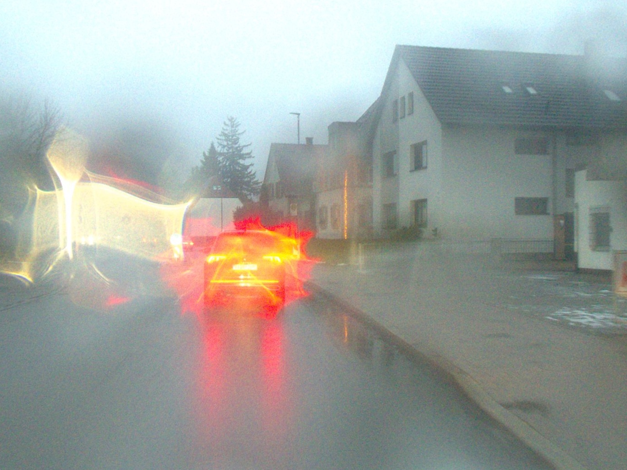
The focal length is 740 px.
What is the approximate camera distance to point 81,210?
47288 millimetres

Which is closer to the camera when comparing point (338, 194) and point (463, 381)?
point (463, 381)

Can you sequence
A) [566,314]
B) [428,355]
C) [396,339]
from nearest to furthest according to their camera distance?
[428,355] < [396,339] < [566,314]

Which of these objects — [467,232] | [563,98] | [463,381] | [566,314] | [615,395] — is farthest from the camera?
[563,98]

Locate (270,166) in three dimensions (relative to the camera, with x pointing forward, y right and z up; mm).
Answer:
(77005, -4522, 6772)

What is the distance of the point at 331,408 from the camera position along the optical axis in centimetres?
674

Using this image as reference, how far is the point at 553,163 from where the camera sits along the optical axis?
3673 centimetres

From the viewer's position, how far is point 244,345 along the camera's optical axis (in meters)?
15.3

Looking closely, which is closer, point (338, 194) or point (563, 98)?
point (563, 98)

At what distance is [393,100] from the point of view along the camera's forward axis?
4228cm

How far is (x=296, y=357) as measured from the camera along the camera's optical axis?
30.7ft

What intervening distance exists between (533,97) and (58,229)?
29.4m

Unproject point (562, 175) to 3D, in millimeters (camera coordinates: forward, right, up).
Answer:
(36225, 12021, 2743)

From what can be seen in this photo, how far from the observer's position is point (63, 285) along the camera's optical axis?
24.7m

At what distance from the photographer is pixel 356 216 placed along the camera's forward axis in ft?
171

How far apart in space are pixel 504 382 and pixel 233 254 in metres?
8.76

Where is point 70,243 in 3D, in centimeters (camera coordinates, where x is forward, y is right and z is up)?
(5387, -1789, -60)

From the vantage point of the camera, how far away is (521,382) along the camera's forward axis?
747 cm

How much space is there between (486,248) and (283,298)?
22.3 m

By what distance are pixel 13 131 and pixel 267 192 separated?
29.5 meters

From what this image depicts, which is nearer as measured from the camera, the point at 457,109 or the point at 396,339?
the point at 396,339

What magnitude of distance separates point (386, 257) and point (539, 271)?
712cm

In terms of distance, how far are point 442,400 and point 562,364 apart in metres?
1.81
